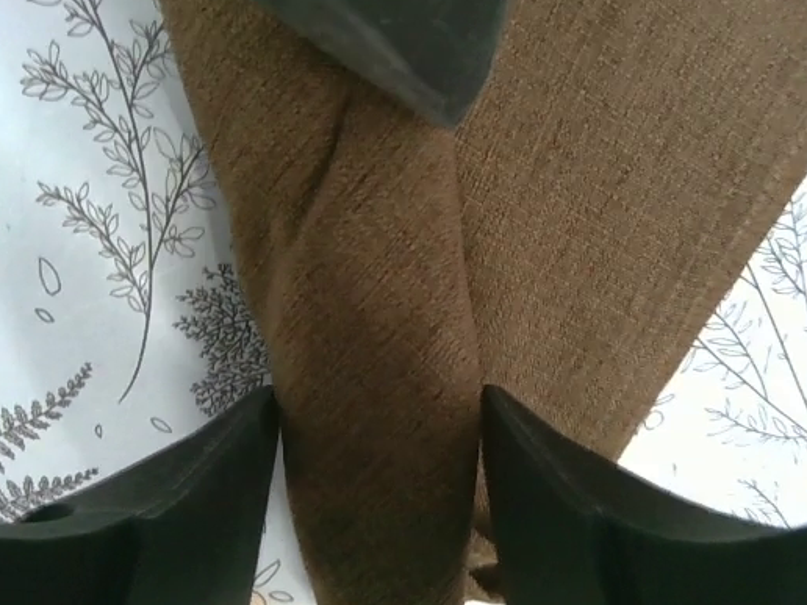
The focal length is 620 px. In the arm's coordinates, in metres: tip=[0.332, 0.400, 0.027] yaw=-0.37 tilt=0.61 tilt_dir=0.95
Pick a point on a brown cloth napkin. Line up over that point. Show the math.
Brown cloth napkin: pixel (545, 252)
Spot straight below the gripper: (378, 400)
Gap right in the picture ≈ 0.043 m
Gap up in the picture ≈ 0.034 m
Picture right, in the arm's axes = (cos(yaw), sin(yaw)) = (cos(-0.37), sin(-0.37)) = (0.932, -0.362)
Picture up, in the arm's axes = (-sin(yaw), cos(yaw)) = (0.362, 0.932)
Move = gap right · picture right + gap up · picture up = 0.043 · (0.932, -0.362) + 0.034 · (0.362, 0.932) = (0.052, 0.016) m
Goal = tip + move = (0.332, 0.400) + (0.052, 0.016) = (0.384, 0.416) m
Distance to move = √(0.052² + 0.016²) = 0.054 m
Lined up already (within 0.02 m)? 0.054 ≥ 0.02, so no
